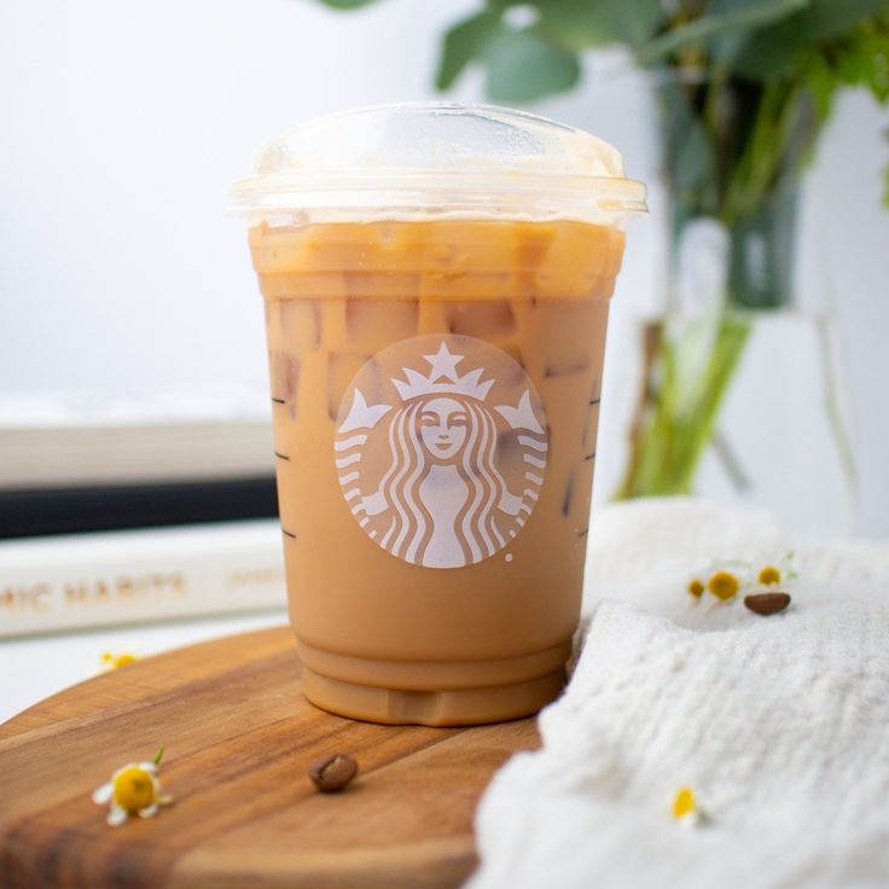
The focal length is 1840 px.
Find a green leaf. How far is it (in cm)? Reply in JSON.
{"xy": [527, 65], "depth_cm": 71.7}
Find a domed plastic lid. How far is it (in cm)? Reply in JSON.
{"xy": [441, 168], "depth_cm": 44.3}
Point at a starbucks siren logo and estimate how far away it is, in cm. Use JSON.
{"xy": [441, 451], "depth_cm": 44.5}
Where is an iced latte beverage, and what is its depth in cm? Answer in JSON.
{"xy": [434, 399], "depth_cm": 44.4}
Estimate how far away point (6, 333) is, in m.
0.847
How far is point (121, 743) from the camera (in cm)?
45.0
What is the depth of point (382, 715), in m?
0.465
